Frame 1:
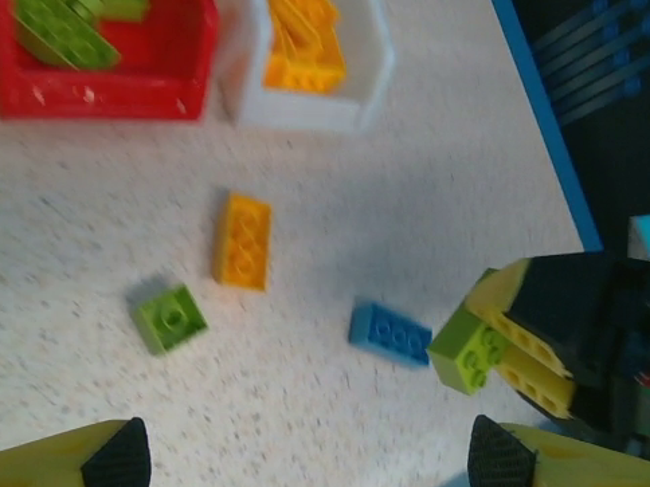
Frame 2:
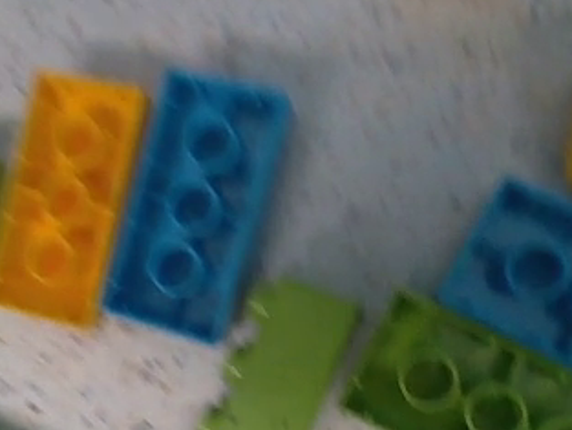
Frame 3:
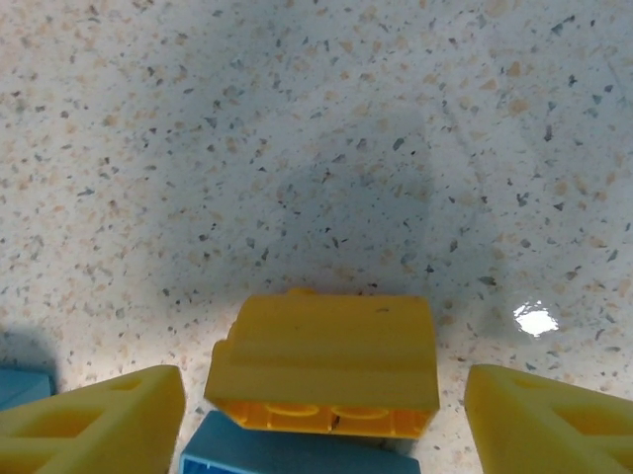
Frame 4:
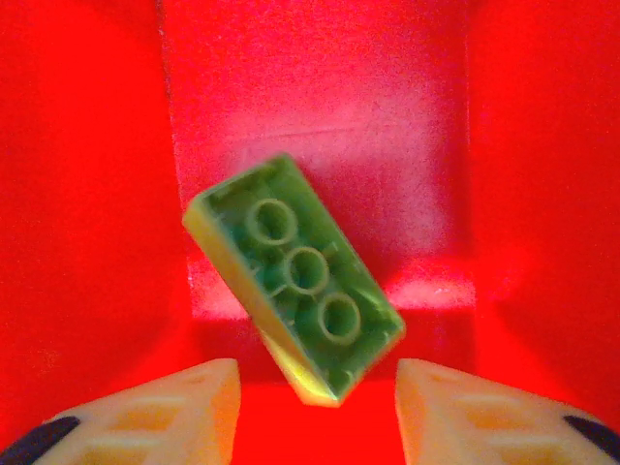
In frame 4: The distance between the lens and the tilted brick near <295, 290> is 10.0 cm.
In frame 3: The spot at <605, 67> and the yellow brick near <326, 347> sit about 9.2 cm from each other.
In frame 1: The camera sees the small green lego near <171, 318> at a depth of 30.2 cm.
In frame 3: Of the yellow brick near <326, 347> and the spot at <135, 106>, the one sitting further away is the spot at <135, 106>.
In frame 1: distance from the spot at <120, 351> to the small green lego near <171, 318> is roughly 3.5 cm
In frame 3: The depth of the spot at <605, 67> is 9.0 cm.
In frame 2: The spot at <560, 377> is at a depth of 16.4 cm.
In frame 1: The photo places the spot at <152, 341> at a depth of 29.0 cm.
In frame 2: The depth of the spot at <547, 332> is 16.8 cm.
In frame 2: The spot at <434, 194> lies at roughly 19.3 cm from the camera.
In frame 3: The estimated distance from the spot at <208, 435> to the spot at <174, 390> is 2.5 cm.
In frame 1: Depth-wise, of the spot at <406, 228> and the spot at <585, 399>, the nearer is the spot at <585, 399>.
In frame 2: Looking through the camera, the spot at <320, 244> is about 19.5 cm away.
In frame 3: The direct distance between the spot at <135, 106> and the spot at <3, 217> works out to 5.8 cm.
